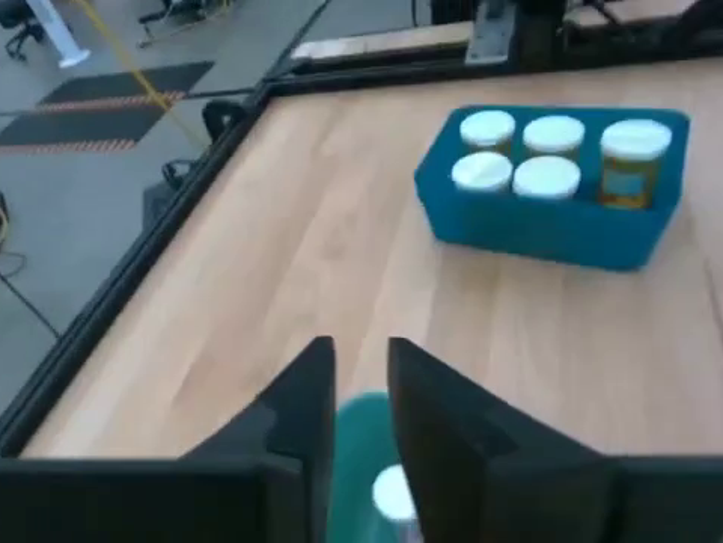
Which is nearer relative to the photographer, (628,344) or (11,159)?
(628,344)

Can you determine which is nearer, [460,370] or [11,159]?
[460,370]

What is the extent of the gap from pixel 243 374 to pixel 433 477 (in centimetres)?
32.7

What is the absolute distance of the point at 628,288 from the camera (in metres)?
0.372

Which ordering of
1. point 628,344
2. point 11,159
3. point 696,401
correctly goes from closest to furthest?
1. point 696,401
2. point 628,344
3. point 11,159

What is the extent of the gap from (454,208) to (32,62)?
527.0cm

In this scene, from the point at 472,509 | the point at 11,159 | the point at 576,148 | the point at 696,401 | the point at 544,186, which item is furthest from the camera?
the point at 11,159

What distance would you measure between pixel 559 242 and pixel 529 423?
1.102ft

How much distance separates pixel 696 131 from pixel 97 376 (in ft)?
1.939

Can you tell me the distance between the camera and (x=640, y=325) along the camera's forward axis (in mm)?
350

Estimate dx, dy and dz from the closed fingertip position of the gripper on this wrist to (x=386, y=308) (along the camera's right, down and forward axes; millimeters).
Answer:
(19, 10, 293)

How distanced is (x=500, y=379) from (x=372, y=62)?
0.523m

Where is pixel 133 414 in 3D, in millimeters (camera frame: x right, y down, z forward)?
(-184, 115, 375)

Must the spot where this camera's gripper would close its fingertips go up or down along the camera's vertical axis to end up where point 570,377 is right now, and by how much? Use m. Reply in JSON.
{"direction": "down", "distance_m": 0.050}

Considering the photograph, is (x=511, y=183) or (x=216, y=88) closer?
(x=511, y=183)

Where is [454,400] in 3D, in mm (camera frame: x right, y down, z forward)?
(14, 20, 75)

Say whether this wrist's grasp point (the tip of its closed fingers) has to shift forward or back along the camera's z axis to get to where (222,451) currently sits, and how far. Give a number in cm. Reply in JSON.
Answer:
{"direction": "back", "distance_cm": 5.2}

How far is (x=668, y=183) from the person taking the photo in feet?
1.214

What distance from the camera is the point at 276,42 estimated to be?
324.4cm

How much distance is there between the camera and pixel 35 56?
433.4cm

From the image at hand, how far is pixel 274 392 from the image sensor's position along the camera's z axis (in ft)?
0.252

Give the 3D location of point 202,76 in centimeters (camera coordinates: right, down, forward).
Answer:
(-104.8, -128.5, 312.7)

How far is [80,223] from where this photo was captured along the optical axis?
2.192m

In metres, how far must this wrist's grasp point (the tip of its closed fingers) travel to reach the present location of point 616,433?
0.257

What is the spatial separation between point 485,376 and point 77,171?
9.395ft

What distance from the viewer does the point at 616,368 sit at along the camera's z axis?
33.1cm

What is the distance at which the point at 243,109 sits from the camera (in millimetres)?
660
